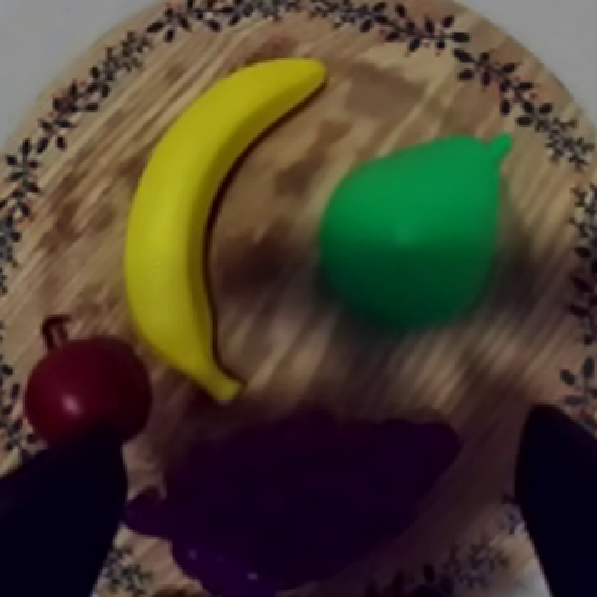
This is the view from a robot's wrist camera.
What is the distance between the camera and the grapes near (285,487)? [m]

0.219 meters

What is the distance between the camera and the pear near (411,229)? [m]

0.223 meters

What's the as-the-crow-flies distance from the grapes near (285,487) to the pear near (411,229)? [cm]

10.0 centimeters

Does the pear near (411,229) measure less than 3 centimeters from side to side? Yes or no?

No

